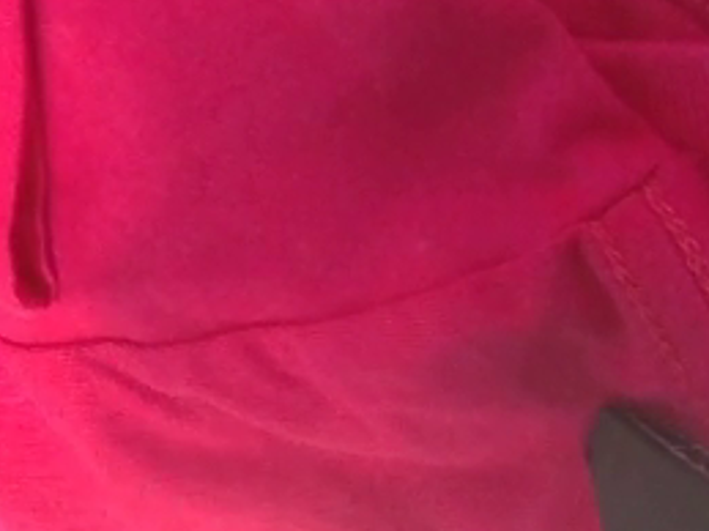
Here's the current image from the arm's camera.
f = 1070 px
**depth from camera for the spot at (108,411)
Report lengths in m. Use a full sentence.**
The spot at (108,411) lies at roughly 0.168 metres from the camera.

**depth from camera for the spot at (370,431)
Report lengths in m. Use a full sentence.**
The spot at (370,431) lies at roughly 0.153 metres from the camera.

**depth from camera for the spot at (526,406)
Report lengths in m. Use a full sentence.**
The spot at (526,406) lies at roughly 0.145 metres from the camera.

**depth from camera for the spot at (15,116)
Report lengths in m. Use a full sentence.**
The spot at (15,116) lies at roughly 0.160 metres from the camera.

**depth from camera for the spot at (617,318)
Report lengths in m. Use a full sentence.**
The spot at (617,318) lies at roughly 0.135 metres from the camera.

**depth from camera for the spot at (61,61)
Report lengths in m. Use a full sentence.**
The spot at (61,61) lies at roughly 0.156 metres from the camera.

